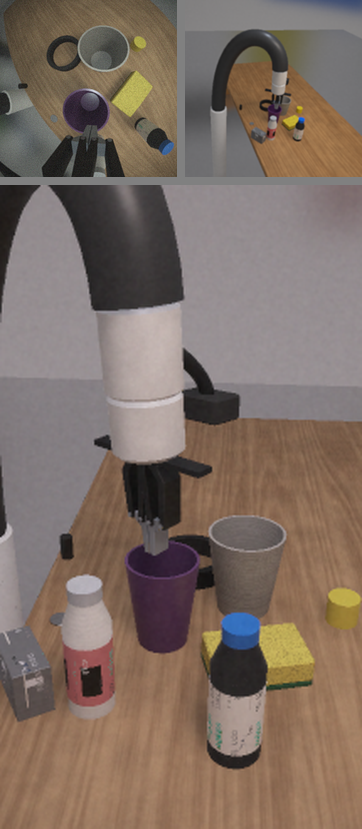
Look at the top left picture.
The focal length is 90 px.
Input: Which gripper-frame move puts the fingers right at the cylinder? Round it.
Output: 0.11 metres right, 0.16 metres up and 0.10 metres forward.
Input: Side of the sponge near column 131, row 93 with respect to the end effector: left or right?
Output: Right.
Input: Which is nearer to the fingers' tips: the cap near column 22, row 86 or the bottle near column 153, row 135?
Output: The bottle.
